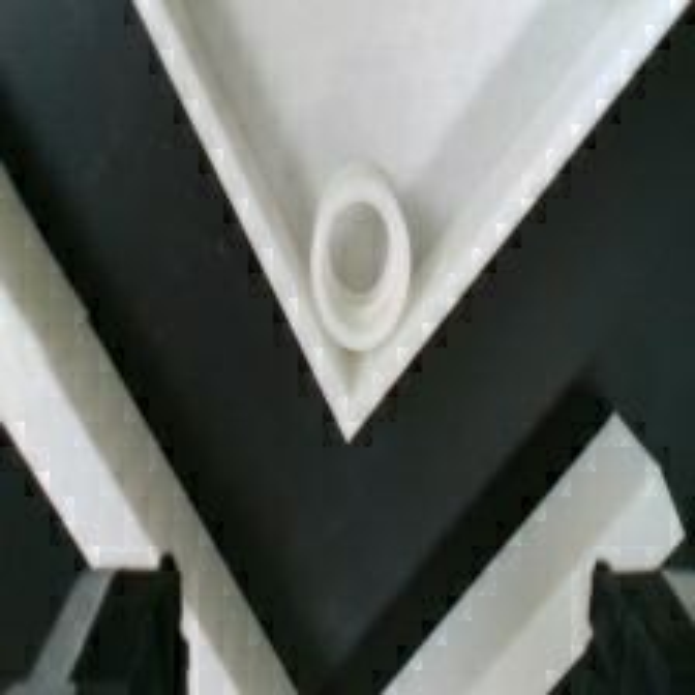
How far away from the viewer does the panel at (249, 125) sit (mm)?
176 millimeters.
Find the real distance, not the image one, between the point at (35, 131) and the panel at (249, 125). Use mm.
78 millimeters.
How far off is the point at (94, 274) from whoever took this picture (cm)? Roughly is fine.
19 centimeters.
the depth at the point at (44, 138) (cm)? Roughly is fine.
18 centimeters.
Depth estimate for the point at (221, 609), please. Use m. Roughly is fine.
0.19 meters.
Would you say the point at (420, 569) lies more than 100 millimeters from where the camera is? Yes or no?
Yes.
